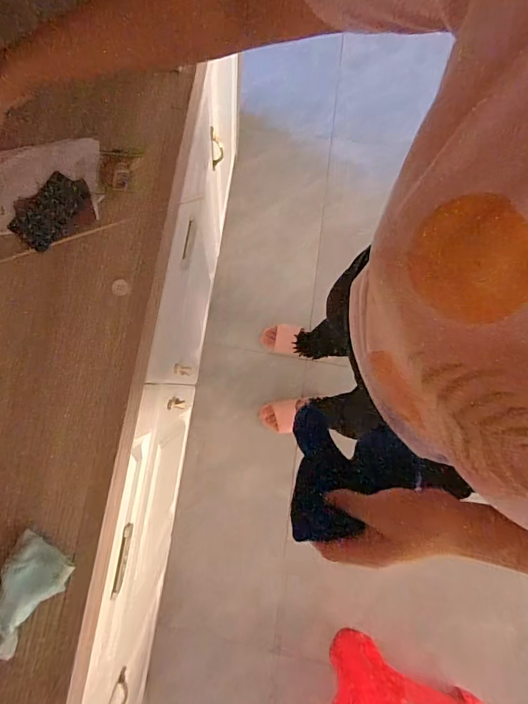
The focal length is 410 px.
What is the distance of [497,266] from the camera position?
0.214 metres

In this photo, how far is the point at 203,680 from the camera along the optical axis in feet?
4.587

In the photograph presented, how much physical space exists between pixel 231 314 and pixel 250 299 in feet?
0.310

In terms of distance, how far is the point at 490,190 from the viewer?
19.9cm

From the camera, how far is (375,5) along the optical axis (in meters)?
0.218

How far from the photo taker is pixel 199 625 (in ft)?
4.731

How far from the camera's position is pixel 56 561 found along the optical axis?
383 millimetres

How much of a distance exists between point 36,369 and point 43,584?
0.658ft

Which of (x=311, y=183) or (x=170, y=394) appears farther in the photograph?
(x=311, y=183)

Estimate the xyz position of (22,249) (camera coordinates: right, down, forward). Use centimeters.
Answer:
(-26.5, -11.3, 39.7)

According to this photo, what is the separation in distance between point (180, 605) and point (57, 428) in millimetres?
1211

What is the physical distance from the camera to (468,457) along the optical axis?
0.250 metres

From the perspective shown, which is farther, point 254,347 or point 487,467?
point 254,347

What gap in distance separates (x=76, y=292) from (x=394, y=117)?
56.85 inches

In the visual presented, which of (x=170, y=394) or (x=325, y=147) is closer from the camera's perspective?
(x=170, y=394)

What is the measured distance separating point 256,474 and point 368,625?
0.517 meters

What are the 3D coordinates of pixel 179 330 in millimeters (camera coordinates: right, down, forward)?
(-258, -73, 1181)

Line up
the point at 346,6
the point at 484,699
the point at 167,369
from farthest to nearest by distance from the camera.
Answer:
the point at 484,699
the point at 167,369
the point at 346,6

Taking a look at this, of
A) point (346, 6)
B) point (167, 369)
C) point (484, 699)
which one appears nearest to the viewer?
point (346, 6)

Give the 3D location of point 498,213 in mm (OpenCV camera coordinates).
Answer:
(108, -68, 202)

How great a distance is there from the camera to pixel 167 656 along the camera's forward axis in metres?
1.369

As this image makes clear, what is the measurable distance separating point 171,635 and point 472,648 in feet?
2.958

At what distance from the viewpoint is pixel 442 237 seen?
0.226 metres
